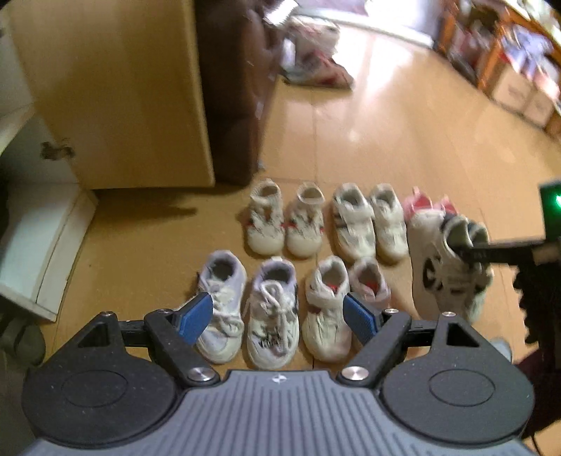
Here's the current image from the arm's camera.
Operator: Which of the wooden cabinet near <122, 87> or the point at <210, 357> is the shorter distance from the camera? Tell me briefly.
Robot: Going with the wooden cabinet near <122, 87>.
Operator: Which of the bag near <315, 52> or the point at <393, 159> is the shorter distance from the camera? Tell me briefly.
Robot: Going with the point at <393, 159>.
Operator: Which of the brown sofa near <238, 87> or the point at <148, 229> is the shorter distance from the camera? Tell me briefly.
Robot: Going with the brown sofa near <238, 87>.
